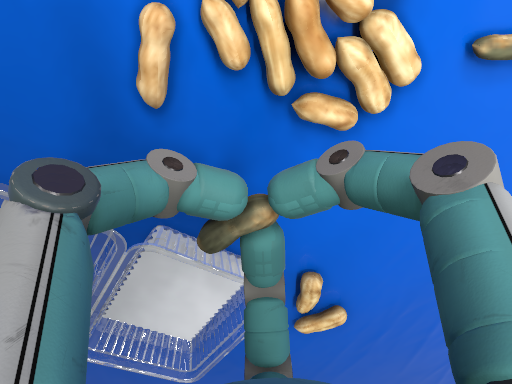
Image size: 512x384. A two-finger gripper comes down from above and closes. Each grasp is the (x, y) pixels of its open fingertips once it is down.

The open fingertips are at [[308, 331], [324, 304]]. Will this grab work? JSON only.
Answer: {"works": false, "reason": "slips"}

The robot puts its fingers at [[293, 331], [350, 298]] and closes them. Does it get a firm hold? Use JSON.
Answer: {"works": true}

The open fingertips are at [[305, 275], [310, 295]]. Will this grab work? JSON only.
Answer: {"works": false, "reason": "too_narrow"}

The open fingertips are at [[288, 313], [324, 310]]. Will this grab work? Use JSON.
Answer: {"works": false, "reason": "misses"}

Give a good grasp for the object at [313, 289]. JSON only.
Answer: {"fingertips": [[286, 288], [329, 287]]}

